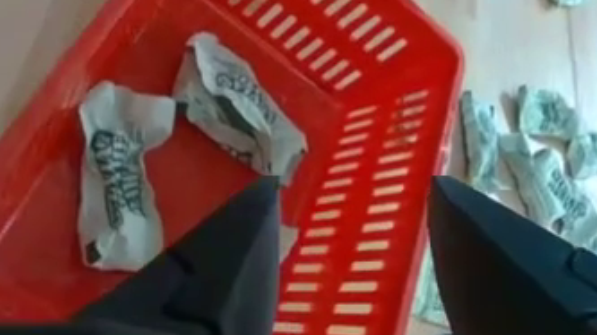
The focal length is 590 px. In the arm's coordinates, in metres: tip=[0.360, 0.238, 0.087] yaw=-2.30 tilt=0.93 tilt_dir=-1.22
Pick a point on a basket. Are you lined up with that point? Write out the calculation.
Basket: at (361, 219)
Spot straight below the gripper: (176, 273)
Offset right in the picture ≈ 0.054 m
Offset up in the picture ≈ 0.020 m
Picture right, in the arm's axes = (cos(yaw), sin(yaw)) = (cos(-2.30), sin(-2.30)) = (-0.666, -0.746)
Picture up, in the arm's axes = (-sin(yaw), cos(yaw)) = (0.746, -0.666)
Move = offset right × picture right + offset up × picture up = 0.054 × (-0.666, -0.746) + 0.020 × (0.746, -0.666) = (-0.021, -0.054) m
New position = tip + move = (0.360, 0.238) + (-0.021, -0.054) = (0.339, 0.184) m
Length of the move = √((-0.021)² + (-0.054)²) = 0.058 m
Lined up (within 0.02 m)? 0.058 ≥ 0.02, so no
